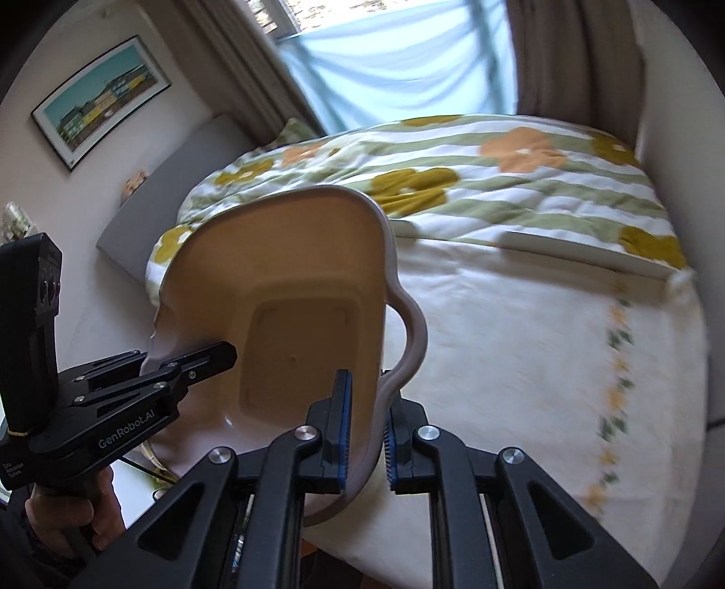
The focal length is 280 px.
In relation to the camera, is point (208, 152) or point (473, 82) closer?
point (473, 82)

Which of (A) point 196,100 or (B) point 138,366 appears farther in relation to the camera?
(A) point 196,100

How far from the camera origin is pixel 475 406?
23.1cm

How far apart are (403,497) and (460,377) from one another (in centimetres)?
12.6

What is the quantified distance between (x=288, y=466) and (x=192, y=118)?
1831 millimetres

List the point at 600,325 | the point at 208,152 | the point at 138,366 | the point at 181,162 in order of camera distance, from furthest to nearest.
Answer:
1. the point at 208,152
2. the point at 181,162
3. the point at 600,325
4. the point at 138,366

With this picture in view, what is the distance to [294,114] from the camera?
1.28 m

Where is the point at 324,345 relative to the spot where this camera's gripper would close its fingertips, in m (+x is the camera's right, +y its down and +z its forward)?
(-0.024, -0.015, 0.026)

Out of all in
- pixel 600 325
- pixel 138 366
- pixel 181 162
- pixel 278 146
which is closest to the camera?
pixel 138 366

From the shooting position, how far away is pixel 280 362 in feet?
0.54

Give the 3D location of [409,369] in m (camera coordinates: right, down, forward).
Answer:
(0.014, 0.019, 0.084)

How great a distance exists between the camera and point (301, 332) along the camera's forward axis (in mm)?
163

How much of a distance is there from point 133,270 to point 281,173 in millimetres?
806

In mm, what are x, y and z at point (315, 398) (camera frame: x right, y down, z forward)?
(-28, 51, 151)

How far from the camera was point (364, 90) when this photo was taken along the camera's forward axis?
112.6 centimetres

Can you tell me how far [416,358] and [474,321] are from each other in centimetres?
21.5

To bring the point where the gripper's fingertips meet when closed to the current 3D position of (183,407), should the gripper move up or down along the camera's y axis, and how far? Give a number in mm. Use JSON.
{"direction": "down", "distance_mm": 25}

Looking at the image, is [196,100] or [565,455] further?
[196,100]

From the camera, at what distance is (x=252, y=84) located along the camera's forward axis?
1065 mm

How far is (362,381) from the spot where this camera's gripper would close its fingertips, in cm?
0.9

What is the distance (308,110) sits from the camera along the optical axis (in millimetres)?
1274

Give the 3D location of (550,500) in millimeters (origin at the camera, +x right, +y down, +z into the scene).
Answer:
(46, 48, 45)

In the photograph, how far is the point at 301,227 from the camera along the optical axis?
137 millimetres

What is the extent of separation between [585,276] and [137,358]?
16.85 inches

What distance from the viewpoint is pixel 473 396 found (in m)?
0.24

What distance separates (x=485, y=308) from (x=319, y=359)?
200 millimetres

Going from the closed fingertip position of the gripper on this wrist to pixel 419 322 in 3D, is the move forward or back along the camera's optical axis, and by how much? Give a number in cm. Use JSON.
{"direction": "back", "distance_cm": 4.2}
